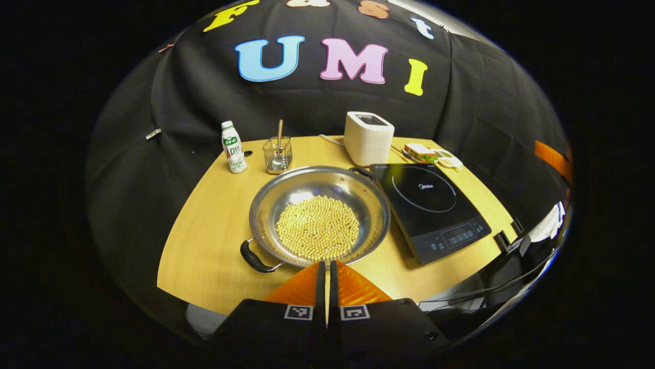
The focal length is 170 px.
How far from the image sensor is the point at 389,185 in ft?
1.291

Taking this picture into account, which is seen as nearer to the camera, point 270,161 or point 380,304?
point 380,304

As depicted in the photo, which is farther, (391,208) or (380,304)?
(391,208)

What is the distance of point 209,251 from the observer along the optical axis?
0.264 m

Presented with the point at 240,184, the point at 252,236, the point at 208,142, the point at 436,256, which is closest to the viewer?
the point at 436,256

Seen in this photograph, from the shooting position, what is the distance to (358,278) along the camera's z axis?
10.6cm

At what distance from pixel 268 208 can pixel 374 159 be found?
36.6 centimetres

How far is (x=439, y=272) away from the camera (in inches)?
9.50

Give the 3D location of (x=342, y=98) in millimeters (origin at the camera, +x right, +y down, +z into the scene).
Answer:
(58, -514, 728)

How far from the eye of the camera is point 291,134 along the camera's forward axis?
0.823 meters

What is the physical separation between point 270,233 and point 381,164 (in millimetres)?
370

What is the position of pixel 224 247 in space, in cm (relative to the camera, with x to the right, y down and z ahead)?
(-23.0, 14.5, 28.1)

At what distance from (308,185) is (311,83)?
61.5 centimetres

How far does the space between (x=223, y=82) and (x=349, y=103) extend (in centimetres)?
67.3

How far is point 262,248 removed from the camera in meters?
0.291

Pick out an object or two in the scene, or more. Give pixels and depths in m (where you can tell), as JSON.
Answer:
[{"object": "wire basket", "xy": [278, 154]}, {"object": "small dish", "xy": [450, 161], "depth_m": 0.562}, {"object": "black induction cooktop", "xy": [430, 207], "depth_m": 0.327}, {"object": "small white bottle", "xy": [234, 147], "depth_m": 0.446}, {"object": "white boxy appliance", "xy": [368, 137], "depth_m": 0.465}, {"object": "steel pot", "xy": [320, 215], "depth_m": 0.358}]

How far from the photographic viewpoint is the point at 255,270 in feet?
0.820

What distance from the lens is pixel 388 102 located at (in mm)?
771
